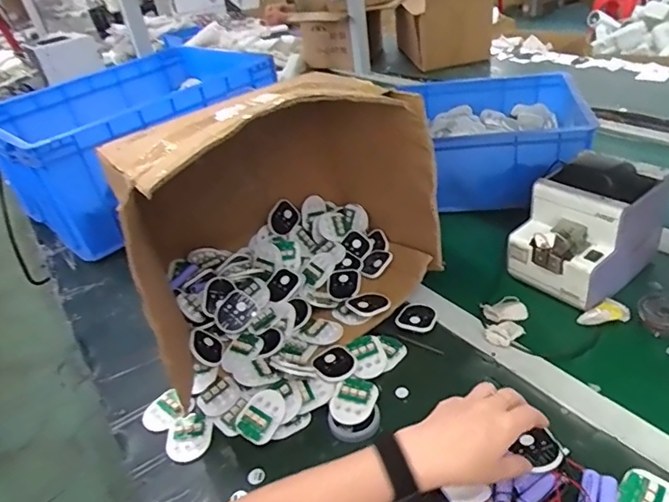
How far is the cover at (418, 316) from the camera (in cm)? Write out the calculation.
Edges: (395, 318), (437, 318)
True span ≈ 5.7 cm
Span in the image = 437 - 395 = 42 px
Focal length ≈ 490 px
Depth = focal length · true span / span in the image = 490 · 5.7 / 42 = 66.5 cm
